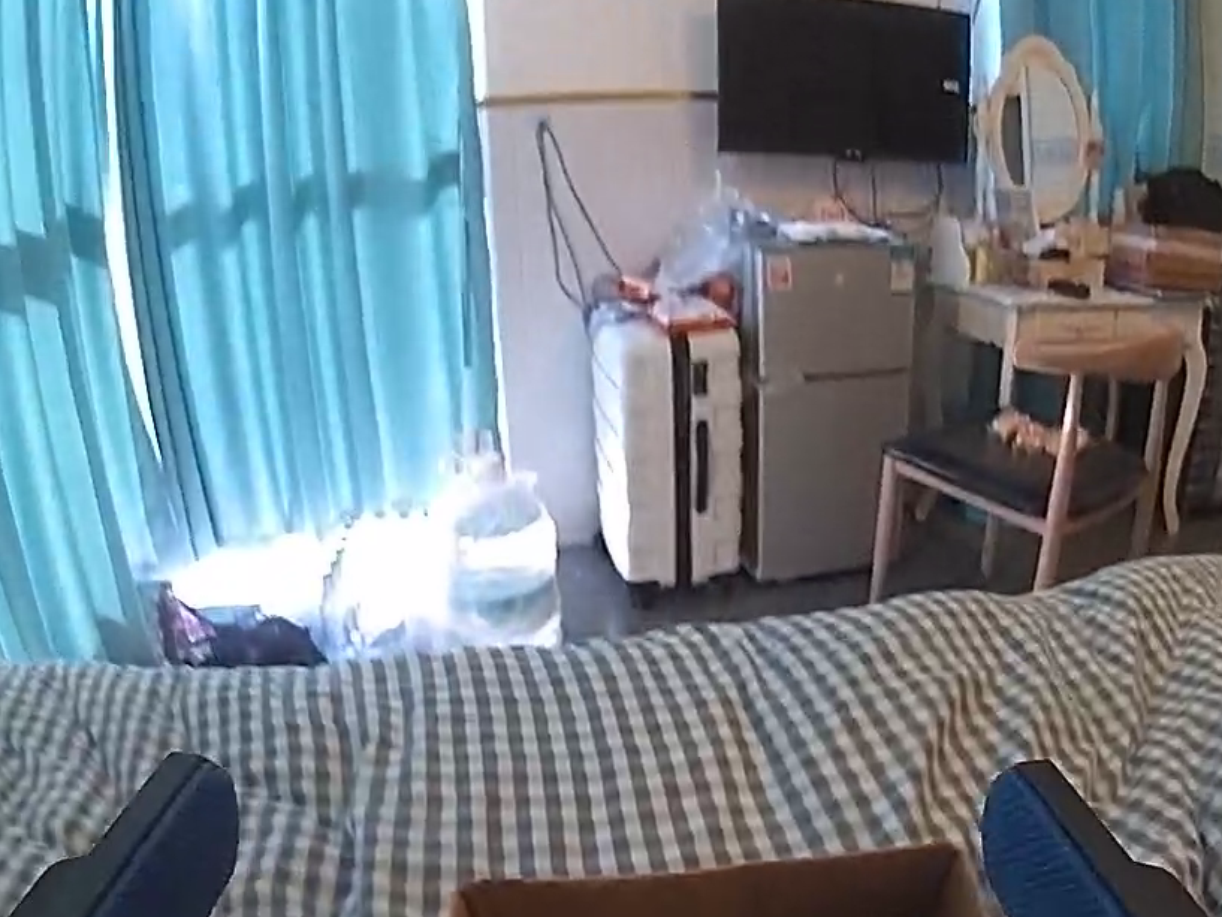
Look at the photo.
- real length of the small fridge at (824, 400)? Report lengths in meters. Answer in JSON.
- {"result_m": 0.80}
- Give a pixel on any bed stand turquoise curtains, and its distance along the optical axis in meters. Answer in JSON.
- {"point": [47, 228], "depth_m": 1.50}
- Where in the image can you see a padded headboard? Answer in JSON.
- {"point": null}
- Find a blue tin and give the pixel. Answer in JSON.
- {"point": null}
- Find a white suitcase. Give the pixel, then the depth in meters. Answer in JSON.
- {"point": [667, 437], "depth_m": 2.01}
- Find the checked blanket. Give the pixel, then the depth in meters. Answer in JSON.
- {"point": [645, 738], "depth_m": 0.60}
